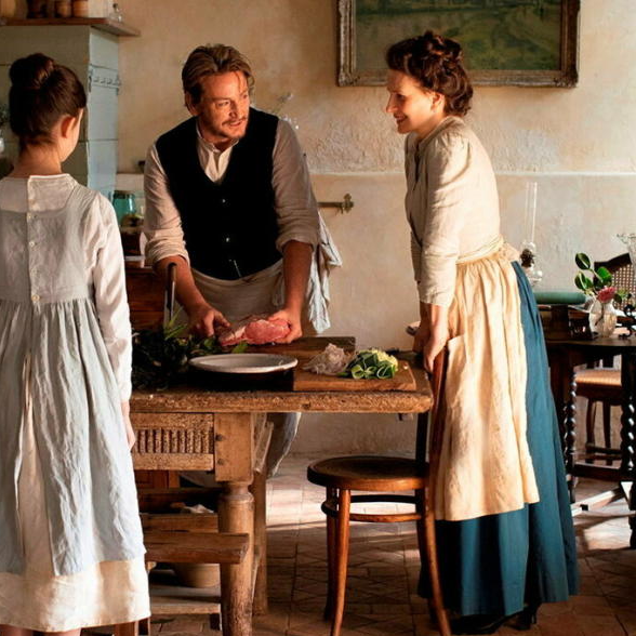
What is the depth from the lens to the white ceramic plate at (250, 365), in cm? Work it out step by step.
Opposite edges: (189, 363), (297, 363)
Actual size across the view ≈ 28.5 cm
Size in the image = 297 - 189 = 108 px
Focal length ≈ 1480 px
Distance = focal length * actual size / size in the image = 1480 * 28.5 / 108 = 390.6 cm
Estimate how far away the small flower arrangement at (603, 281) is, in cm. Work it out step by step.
Opposite edges: (574, 258), (631, 295)
Actual size across the view ≈ 26.3 cm
Size in the image = sqrt((631 - 574)^2 + (295 - 258)^2) = 68 px
Distance = focal length * actual size / size in the image = 1480 * 26.3 / 68 = 572.4 cm
